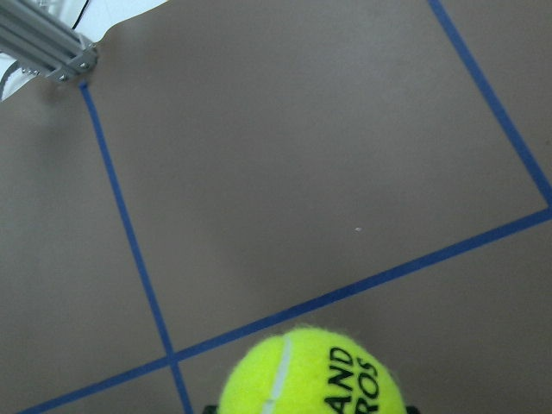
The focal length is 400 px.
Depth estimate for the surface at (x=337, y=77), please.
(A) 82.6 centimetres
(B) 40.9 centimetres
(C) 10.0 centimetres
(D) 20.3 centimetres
(B) 40.9 centimetres
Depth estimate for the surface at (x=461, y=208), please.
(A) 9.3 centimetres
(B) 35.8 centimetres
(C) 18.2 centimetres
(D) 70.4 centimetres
(B) 35.8 centimetres
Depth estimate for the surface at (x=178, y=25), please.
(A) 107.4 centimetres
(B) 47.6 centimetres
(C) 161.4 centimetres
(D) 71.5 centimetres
(B) 47.6 centimetres
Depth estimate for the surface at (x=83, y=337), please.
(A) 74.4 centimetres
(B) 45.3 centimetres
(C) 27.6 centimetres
(B) 45.3 centimetres
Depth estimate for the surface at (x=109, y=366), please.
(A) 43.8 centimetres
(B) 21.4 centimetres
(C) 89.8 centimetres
(A) 43.8 centimetres
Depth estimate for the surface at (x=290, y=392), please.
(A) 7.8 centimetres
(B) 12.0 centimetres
(B) 12.0 centimetres
